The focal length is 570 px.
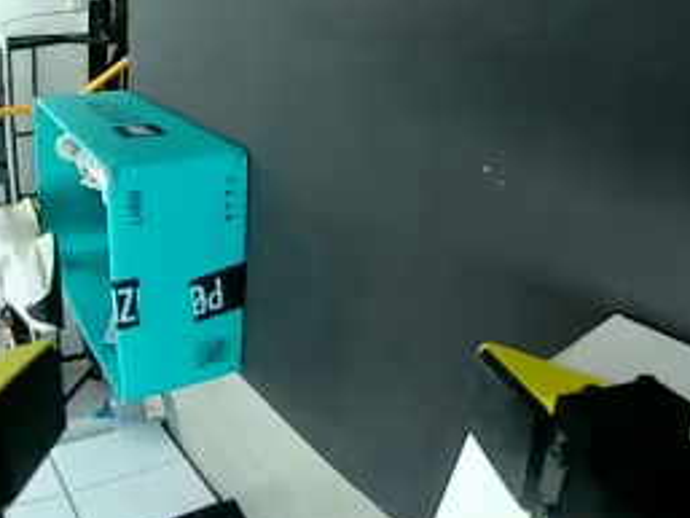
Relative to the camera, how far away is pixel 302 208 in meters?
0.532

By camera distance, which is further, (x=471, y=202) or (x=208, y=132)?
(x=208, y=132)

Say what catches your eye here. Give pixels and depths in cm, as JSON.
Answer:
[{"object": "shoebox", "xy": [154, 240], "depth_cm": 54.6}]

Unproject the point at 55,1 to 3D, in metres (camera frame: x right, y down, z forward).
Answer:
(-1.649, -1.446, 2.680)

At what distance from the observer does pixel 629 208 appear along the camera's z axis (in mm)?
292

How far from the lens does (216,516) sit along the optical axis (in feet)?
9.098

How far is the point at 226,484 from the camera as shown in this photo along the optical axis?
9.469 ft

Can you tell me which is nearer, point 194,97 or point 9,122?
point 194,97

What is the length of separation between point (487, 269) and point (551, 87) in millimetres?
131

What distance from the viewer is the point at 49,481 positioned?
2.834 m

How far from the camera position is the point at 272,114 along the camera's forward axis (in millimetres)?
535

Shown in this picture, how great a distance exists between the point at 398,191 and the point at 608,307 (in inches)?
7.30

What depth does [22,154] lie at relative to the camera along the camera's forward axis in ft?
9.082

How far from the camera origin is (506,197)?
35.7 cm

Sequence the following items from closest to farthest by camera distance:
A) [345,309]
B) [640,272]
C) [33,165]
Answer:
[640,272], [345,309], [33,165]

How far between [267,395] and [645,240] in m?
0.488

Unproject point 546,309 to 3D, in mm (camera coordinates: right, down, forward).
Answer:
(131, 36, 352)
